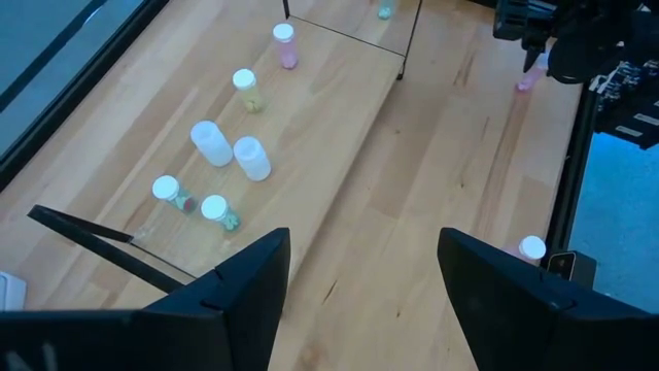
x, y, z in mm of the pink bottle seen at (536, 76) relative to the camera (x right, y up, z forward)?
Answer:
(334, 182, 540)
